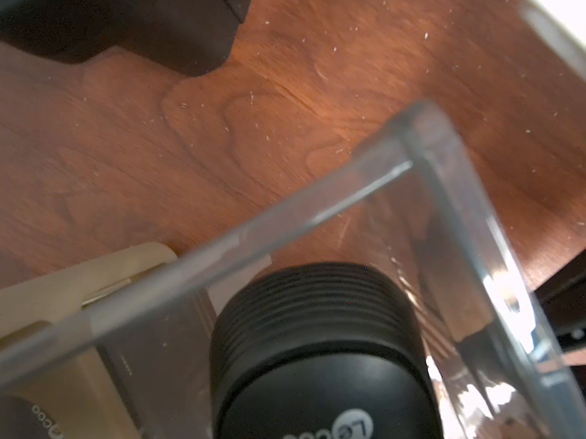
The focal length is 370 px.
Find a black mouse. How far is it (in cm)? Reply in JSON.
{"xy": [327, 426], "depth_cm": 8.3}
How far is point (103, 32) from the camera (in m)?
0.083
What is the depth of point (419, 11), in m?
0.169
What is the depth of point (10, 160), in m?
0.191
